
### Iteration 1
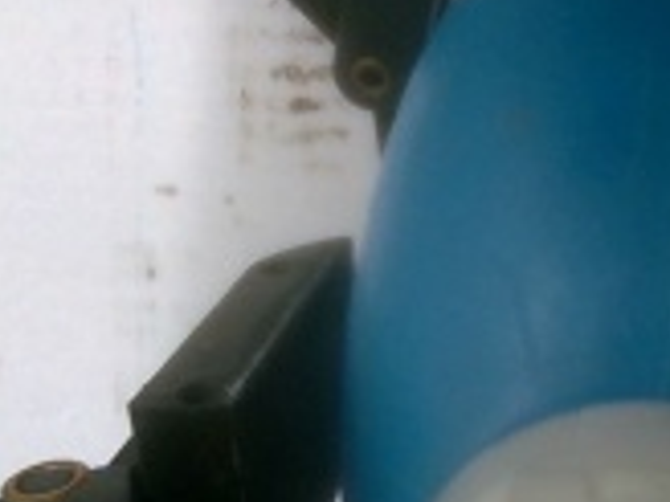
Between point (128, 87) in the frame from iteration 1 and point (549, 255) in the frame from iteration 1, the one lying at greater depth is point (128, 87) in the frame from iteration 1.

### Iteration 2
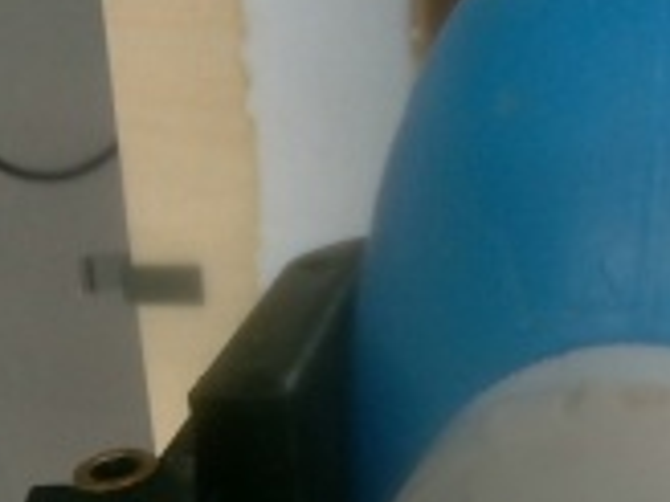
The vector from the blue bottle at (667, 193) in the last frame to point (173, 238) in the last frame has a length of 17 inches.
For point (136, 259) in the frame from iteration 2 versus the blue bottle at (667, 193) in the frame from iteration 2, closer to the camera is the blue bottle at (667, 193) in the frame from iteration 2.
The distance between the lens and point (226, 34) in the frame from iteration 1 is 13 inches.
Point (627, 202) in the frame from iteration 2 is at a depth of 3 inches.
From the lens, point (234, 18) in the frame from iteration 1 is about 13 inches away.
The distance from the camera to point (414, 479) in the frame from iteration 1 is 3 inches.
